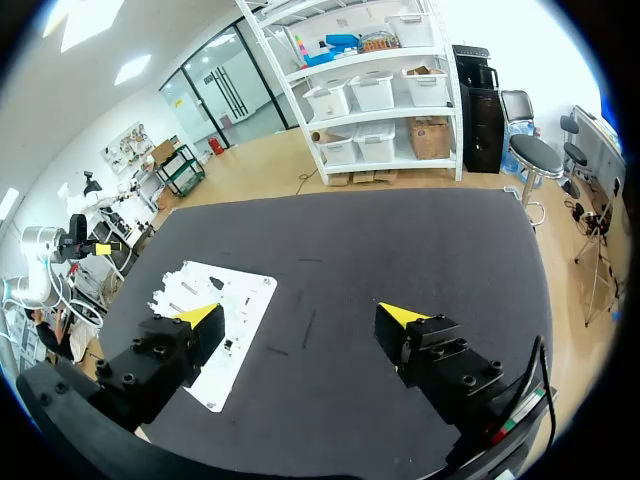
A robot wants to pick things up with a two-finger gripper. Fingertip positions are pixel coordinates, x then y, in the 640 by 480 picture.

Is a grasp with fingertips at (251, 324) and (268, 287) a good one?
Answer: Yes

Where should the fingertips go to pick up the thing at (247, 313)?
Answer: [[249, 329], [267, 282]]

